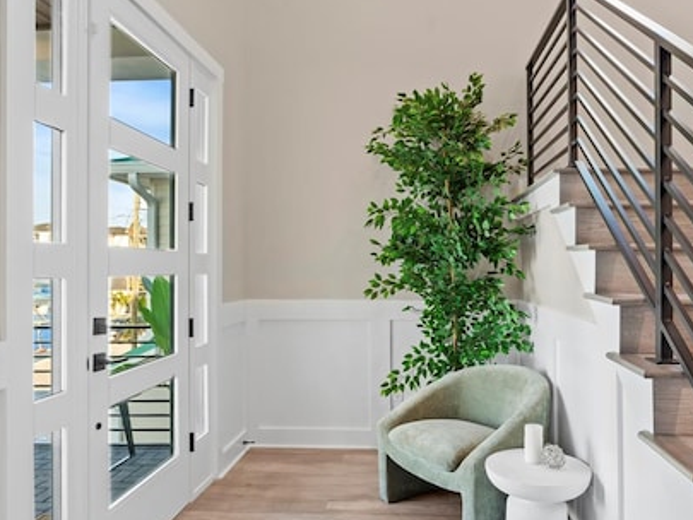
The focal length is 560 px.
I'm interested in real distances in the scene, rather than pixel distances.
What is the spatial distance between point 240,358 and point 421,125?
1.82m

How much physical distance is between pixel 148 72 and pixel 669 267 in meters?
2.25

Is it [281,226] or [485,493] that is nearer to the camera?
[485,493]

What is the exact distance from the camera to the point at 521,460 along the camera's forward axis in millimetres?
2158

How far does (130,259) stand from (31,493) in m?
0.96

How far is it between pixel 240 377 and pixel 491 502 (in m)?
1.85

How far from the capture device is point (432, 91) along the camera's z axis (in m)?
3.33

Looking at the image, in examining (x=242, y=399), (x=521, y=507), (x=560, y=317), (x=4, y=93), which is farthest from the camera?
(x=242, y=399)

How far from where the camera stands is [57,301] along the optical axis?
6.36 ft

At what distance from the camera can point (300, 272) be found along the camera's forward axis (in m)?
3.74

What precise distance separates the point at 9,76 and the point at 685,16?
3.78 metres

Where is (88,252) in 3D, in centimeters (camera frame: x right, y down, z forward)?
(-92, -3, 208)

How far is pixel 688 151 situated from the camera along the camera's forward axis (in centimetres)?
348

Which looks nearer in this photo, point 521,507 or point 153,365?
point 521,507

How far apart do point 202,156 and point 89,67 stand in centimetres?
108

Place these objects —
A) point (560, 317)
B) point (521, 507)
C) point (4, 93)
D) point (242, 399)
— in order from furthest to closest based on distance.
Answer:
point (242, 399) > point (560, 317) > point (521, 507) > point (4, 93)

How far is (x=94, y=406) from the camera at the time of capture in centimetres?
211

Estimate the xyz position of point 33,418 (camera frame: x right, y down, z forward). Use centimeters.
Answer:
(-93, 47, 174)

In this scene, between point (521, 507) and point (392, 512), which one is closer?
point (521, 507)

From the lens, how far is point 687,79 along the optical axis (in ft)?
11.4

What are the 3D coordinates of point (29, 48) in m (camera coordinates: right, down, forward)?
(-0.92, -0.62, 1.72)

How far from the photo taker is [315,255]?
3725 millimetres

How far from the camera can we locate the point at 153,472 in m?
2.56
